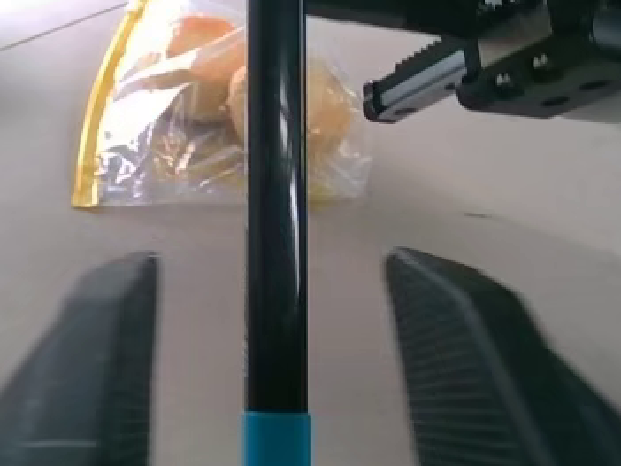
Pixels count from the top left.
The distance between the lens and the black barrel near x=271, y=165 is 11.4 centimetres.
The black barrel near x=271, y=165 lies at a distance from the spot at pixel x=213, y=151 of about 21.2 centimetres.
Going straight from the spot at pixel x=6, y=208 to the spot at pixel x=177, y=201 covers 7.1 centimetres.
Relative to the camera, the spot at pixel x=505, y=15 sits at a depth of 15.4 centimetres.
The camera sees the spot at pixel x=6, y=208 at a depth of 25.6 centimetres.
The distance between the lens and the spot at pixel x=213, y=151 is 32.0 centimetres.
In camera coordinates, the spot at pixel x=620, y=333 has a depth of 30.9 centimetres.
